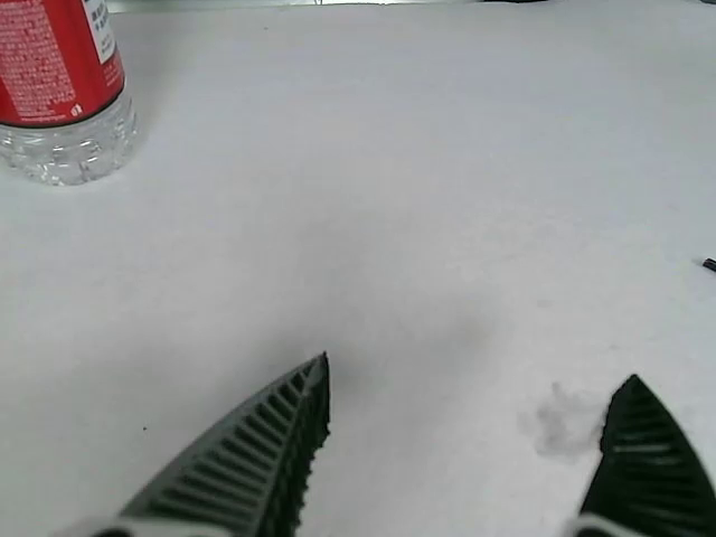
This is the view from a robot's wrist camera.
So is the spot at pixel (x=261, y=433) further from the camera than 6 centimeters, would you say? Yes
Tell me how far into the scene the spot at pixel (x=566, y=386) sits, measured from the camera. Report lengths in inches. 8 inches
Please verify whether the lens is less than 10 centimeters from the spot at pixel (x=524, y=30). No
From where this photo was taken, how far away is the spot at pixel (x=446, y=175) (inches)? 10 inches
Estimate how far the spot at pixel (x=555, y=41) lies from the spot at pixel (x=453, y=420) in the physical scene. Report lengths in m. 0.25 meters
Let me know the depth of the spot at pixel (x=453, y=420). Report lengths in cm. 18 centimeters
